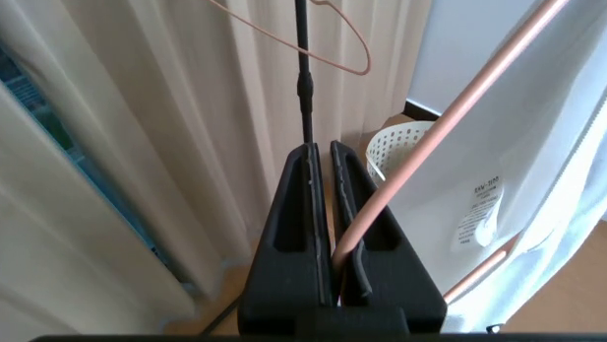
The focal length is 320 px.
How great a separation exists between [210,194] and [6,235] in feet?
1.686

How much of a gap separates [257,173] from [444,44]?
41.65 inches

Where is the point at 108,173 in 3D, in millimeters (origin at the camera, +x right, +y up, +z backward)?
(-442, -7, -710)

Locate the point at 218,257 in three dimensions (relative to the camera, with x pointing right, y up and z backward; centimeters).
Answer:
(-34.2, -35.0, -128.0)

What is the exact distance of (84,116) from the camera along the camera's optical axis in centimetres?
59.1

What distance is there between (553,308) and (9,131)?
1.586m

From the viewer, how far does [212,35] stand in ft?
2.368

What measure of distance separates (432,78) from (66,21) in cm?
151.3

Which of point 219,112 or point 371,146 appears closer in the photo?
point 219,112

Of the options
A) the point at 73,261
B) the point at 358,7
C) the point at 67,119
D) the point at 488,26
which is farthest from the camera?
the point at 488,26

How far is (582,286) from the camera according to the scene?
45.46 inches

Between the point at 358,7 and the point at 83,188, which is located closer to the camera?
the point at 83,188

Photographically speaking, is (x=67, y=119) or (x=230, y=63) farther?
(x=230, y=63)

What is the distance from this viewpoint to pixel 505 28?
49.99 inches

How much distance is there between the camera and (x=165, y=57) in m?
0.656

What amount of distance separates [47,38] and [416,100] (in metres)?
1.606

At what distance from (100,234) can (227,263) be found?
62.6cm

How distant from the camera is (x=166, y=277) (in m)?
1.020

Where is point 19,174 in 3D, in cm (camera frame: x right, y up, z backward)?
(-52.9, -0.7, -57.7)

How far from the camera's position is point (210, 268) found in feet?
3.998

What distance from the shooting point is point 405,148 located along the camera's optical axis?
1.421 metres

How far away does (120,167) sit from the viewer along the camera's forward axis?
0.710m

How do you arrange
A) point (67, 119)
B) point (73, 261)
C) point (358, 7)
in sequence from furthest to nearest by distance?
point (358, 7)
point (73, 261)
point (67, 119)
